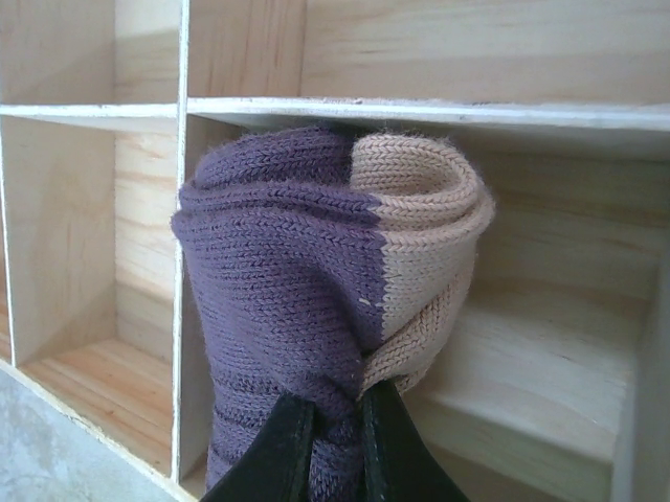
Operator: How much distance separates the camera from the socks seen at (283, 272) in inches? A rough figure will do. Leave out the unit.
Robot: 3
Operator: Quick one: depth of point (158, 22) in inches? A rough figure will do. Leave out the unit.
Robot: 7
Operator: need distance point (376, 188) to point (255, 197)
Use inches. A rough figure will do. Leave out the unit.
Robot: 1
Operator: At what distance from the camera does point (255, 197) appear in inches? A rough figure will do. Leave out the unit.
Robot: 3
